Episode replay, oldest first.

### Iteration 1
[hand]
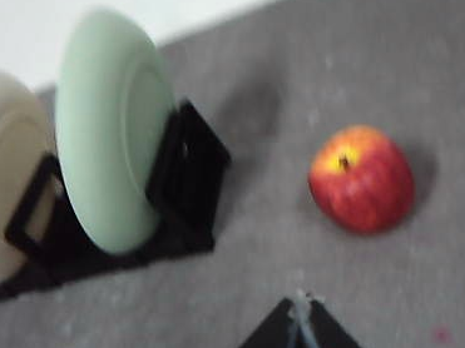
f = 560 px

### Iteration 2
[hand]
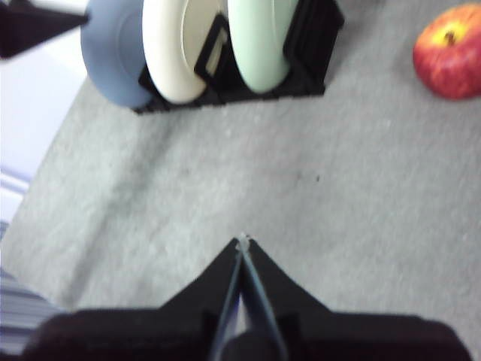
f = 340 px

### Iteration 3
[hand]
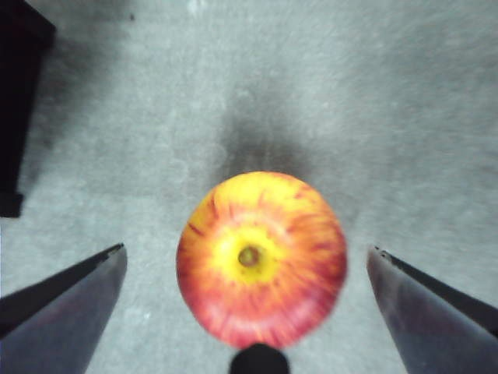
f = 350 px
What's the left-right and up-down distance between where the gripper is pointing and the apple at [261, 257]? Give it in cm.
I'd say 0.2 cm to the right and 0.0 cm down.
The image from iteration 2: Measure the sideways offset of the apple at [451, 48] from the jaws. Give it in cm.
16.7 cm to the right, more or less.
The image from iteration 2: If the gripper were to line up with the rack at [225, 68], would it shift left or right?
For the rack at [225, 68], it's left.
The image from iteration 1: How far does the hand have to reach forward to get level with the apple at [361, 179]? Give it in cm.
24.0 cm forward.
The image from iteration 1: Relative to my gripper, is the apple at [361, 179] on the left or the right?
Hmm, right.
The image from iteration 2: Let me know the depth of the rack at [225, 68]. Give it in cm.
The rack at [225, 68] sits about 52.9 cm away.
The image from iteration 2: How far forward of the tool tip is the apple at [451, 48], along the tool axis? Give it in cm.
I'd say 18.1 cm.
